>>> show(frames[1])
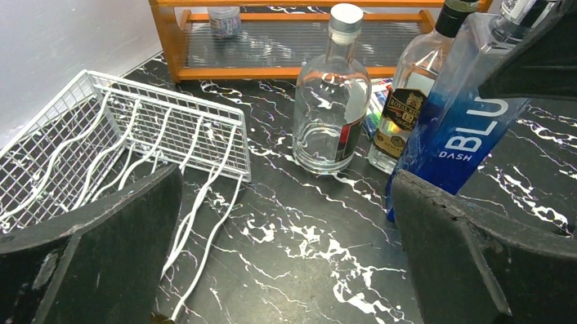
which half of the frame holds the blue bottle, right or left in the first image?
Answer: Right
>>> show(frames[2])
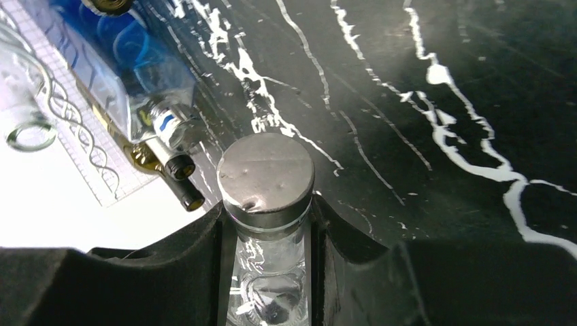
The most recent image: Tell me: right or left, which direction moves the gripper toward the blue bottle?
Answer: Left
